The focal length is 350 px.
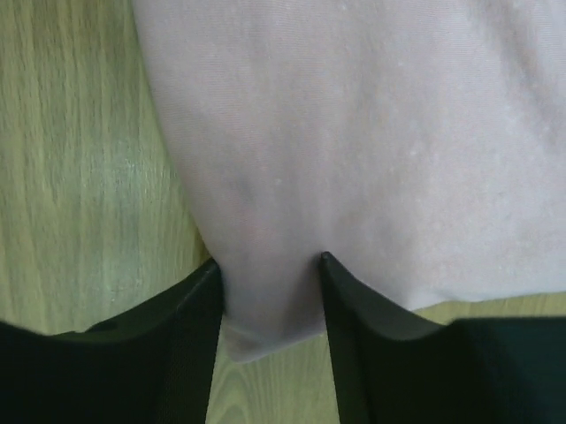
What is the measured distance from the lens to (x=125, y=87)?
13.0 centimetres

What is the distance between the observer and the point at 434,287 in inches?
6.68

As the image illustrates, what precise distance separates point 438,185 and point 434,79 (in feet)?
0.152

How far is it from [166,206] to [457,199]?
0.435ft

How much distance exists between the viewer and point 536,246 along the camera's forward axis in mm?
180

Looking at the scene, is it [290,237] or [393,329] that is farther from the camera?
[290,237]

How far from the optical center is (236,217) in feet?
0.467

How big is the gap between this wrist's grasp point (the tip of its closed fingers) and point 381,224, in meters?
0.053

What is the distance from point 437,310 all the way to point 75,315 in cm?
17.1

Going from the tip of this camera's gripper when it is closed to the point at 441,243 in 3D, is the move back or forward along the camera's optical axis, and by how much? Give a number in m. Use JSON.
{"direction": "forward", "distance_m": 0.019}

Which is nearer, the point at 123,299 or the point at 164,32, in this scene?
the point at 164,32

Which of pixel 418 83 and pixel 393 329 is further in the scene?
pixel 418 83

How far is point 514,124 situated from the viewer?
6.35 inches

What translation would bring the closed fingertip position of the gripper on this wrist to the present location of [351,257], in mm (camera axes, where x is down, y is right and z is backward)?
(0, 36, -9)

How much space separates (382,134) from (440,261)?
0.230 ft

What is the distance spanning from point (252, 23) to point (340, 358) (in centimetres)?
12.2

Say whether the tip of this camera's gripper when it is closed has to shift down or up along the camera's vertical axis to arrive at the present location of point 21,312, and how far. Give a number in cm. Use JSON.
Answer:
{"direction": "down", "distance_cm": 2.1}

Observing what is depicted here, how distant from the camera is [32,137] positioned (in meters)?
0.128

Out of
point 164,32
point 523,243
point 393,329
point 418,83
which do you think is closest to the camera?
point 393,329

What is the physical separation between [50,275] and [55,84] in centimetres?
7.5

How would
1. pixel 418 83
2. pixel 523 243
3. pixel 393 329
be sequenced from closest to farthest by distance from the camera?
pixel 393 329, pixel 418 83, pixel 523 243

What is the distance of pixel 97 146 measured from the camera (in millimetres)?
133

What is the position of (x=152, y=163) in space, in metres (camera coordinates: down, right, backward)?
(-0.020, -0.053, -0.138)

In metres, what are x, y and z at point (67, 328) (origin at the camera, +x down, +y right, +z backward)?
(0.049, -0.094, -0.148)

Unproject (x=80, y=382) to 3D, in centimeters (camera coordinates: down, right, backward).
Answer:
(2.5, -3.0, -5.1)

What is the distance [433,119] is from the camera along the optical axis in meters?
0.153

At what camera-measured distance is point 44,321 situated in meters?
0.145
